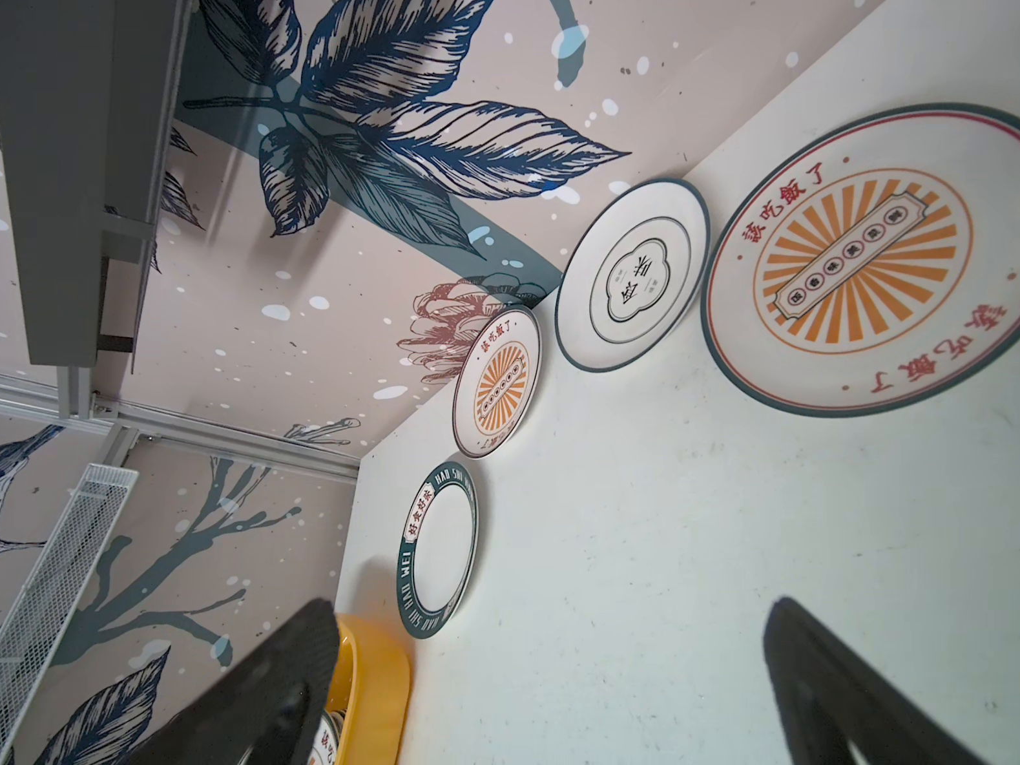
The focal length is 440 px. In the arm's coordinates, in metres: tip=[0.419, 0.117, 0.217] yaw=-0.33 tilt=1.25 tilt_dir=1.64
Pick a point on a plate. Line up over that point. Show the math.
Plate: pixel (891, 260)
Spot straight below the gripper: (873, 653)
Offset right in the image ~ 0.080 m
Offset up in the image ~ 0.173 m
Image right, in the arm's axes = (cos(yaw), sin(yaw)) = (cos(-0.33), sin(-0.33)) = (0.946, -0.324)
Image up, in the arm's axes = (-sin(yaw), cos(yaw)) = (0.324, 0.946)
Move = offset right * image right + offset up * image up = 0.080 * (0.946, -0.324) + 0.173 * (0.324, 0.946) = (0.132, 0.138) m
New position = tip + move = (0.419, 0.117) + (0.132, 0.138) = (0.551, 0.255) m
Distance to move = sqrt(0.132**2 + 0.138**2) = 0.191 m
Lined up before the move (within 0.02 m)? 0.191 >= 0.02, so no
